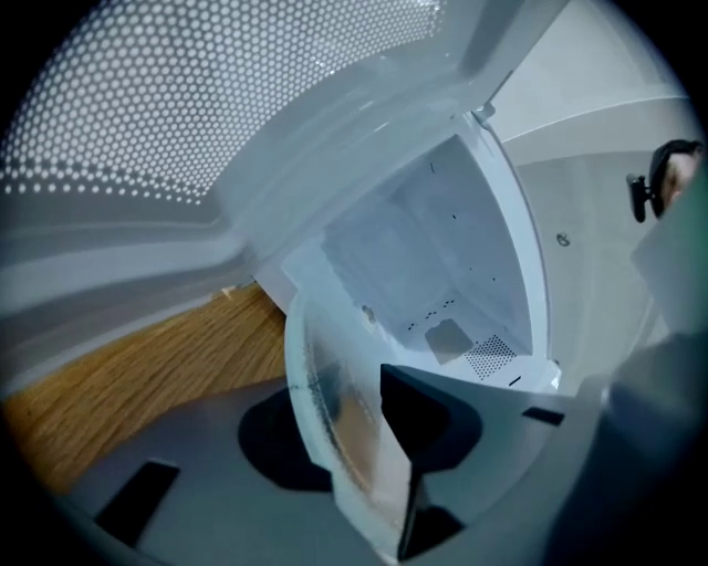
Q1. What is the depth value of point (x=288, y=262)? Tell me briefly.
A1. Somewhere near 0.135 meters.

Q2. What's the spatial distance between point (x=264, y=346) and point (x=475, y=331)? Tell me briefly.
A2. Around 0.319 meters, point to point.

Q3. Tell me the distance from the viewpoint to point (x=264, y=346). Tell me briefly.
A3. 0.124 meters.

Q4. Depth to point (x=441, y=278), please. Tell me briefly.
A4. Somewhere near 0.364 meters.

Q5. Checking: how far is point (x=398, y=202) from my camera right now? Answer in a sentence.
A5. It's about 0.317 meters away.

